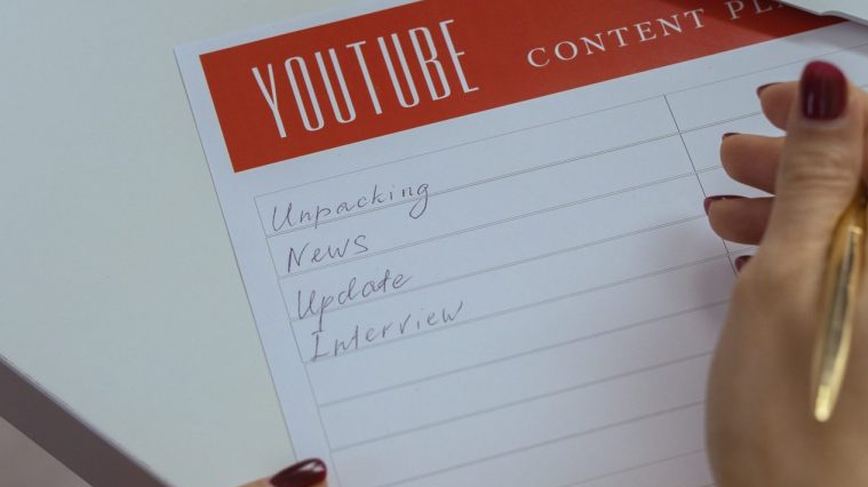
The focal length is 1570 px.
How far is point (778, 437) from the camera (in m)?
0.456
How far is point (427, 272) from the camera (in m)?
0.554
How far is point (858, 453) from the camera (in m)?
0.451
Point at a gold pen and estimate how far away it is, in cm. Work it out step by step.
Location: (838, 308)
Edge pixels: (820, 420), (860, 185)
Size in the image = sqrt((860 - 820)**2 + (420 - 185)**2) = 238 px
True size ~ 6.7 cm
Distance from the camera = focal length * true size / size in the image = 1570 * 6.7 / 238 = 44.2 cm
